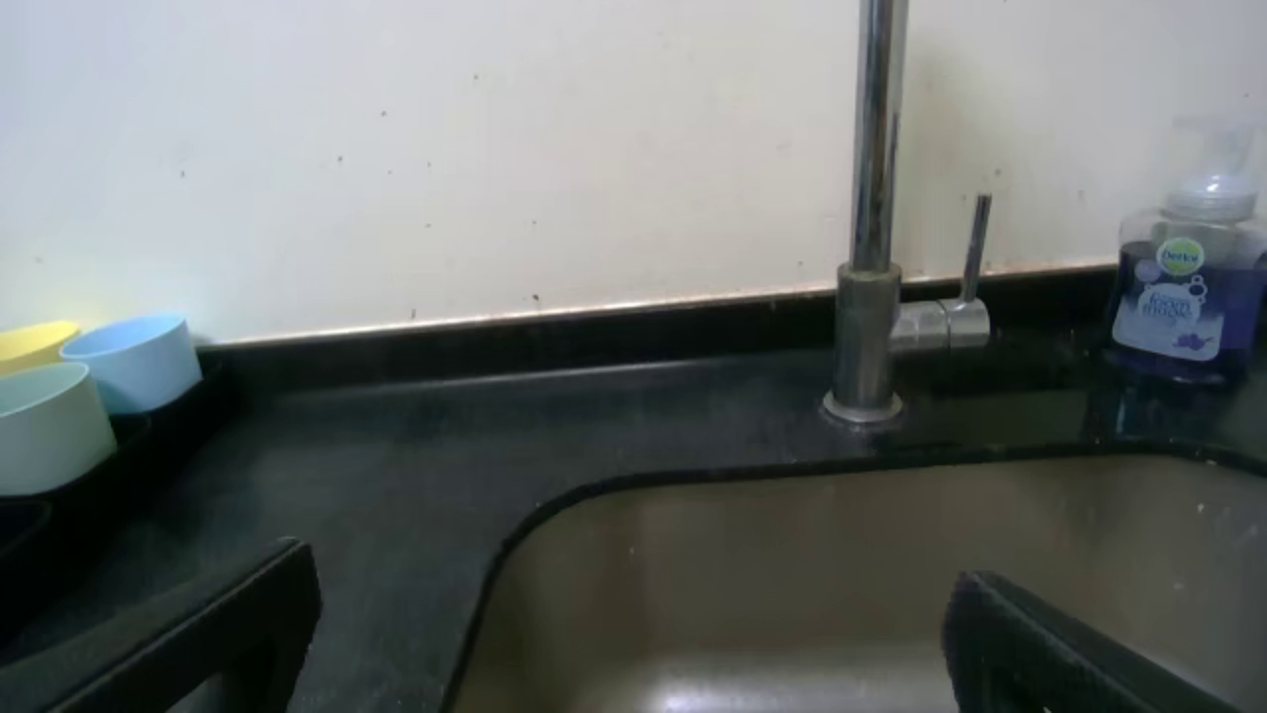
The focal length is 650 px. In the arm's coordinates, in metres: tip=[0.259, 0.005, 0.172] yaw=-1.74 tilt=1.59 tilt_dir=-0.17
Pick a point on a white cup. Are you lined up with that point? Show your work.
White cup: pixel (54, 424)
Spot straight below the gripper: below the picture
Gap right in the picture ≈ -0.365 m
Gap up in the picture ≈ 0.245 m
Picture right, in the arm's axes = (cos(yaw), sin(yaw)) = (cos(-1.74), sin(-1.74)) = (-0.168, -0.986)
Picture up, in the arm's axes = (-sin(yaw), cos(yaw)) = (0.986, -0.168)
Move = gap right × picture right + gap up × picture up = -0.365 × (-0.168, -0.986) + 0.245 × (0.986, -0.168) = (0.303, 0.319) m
Goal = tip + move = (0.259, 0.005) + (0.303, 0.319) = (0.562, 0.324) m
Length of the move = √(0.303² + 0.319²) = 0.440 m
Lined up (within 0.02 m)? 0.440 ≥ 0.02, so no
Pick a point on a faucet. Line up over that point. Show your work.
Faucet: pixel (881, 325)
Spot straight below the gripper: below the picture
Gap right in the picture ≈ 0.127 m
Gap up in the picture ≈ 0.281 m
Picture right, in the arm's axes = (cos(yaw), sin(yaw)) = (cos(-1.74), sin(-1.74)) = (-0.168, -0.986)
Picture up, in the arm's axes = (-sin(yaw), cos(yaw)) = (0.986, -0.168)
Move = gap right × picture right + gap up × picture up = 0.127 × (-0.168, -0.986) + 0.281 × (0.986, -0.168) = (0.256, -0.172) m
Goal = tip + move = (0.259, 0.005) + (0.256, -0.172) = (0.515, -0.167) m
Length of the move = √(0.256² + (-0.172)²) = 0.308 m
Lined up to begin with (within 0.02 m)? 0.308 ≥ 0.02, so no
